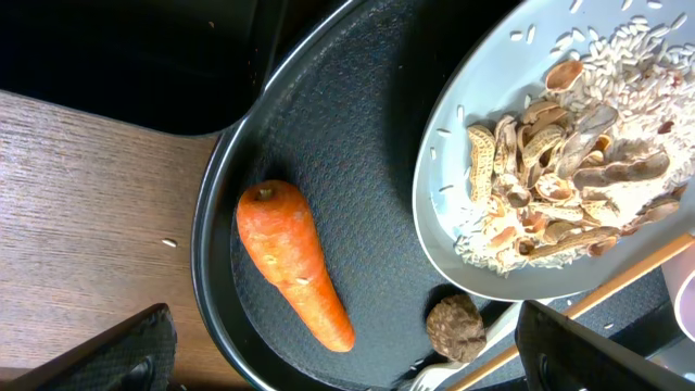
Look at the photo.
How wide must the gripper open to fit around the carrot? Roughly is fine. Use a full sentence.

From the image, the width of the carrot is estimated at 3 cm.

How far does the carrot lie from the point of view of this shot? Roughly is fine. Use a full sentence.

Looking through the camera, the carrot is about 16 cm away.

